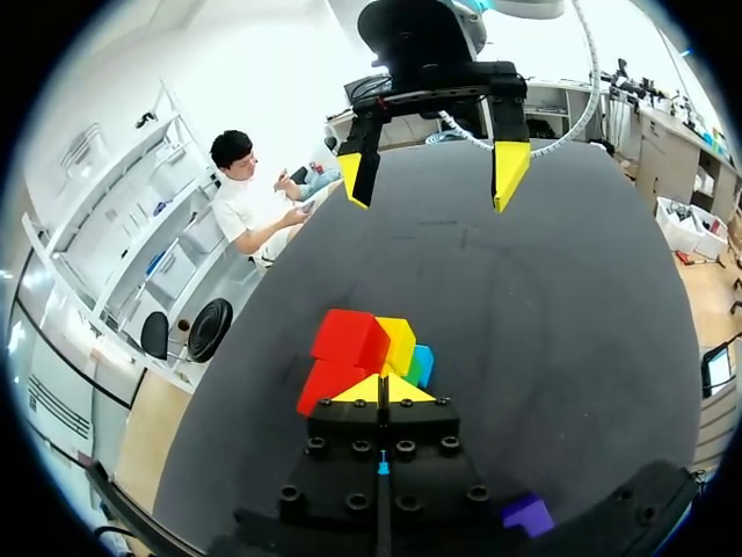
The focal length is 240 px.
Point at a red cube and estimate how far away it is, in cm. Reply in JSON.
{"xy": [351, 339], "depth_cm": 12.2}
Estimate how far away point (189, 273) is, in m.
1.068
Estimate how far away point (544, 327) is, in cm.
19.6
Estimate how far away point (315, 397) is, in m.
0.112
